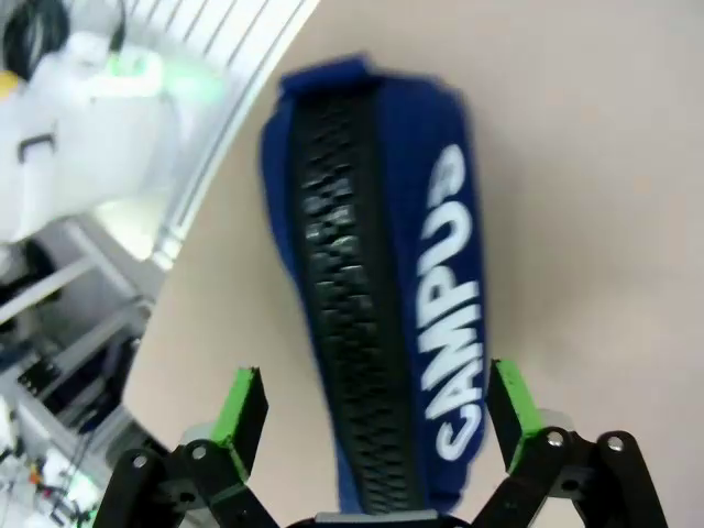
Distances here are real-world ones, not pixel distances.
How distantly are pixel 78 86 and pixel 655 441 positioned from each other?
498 mm

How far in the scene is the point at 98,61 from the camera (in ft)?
1.008

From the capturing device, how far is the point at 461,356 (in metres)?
0.174

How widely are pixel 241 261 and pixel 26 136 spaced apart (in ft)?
0.621

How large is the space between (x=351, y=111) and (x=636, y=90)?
0.136m

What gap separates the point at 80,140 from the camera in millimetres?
250

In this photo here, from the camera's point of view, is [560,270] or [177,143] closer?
[560,270]

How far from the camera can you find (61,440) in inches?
34.45

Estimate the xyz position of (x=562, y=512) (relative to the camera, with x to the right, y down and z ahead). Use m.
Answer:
(0.158, 0.179, 0.232)

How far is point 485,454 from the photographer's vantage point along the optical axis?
0.229 metres

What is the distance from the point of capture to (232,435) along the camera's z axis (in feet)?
0.327

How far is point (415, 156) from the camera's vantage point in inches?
4.47

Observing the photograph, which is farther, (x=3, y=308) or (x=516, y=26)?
(x=3, y=308)

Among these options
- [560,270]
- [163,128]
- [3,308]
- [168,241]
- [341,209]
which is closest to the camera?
[341,209]

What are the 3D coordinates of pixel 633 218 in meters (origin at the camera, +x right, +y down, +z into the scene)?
(0.132, -0.025, 0.155)

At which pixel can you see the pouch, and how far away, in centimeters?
(381, 286), 10.4 centimeters

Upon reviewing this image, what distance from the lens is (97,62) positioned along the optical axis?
30.7cm

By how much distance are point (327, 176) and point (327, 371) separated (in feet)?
0.183
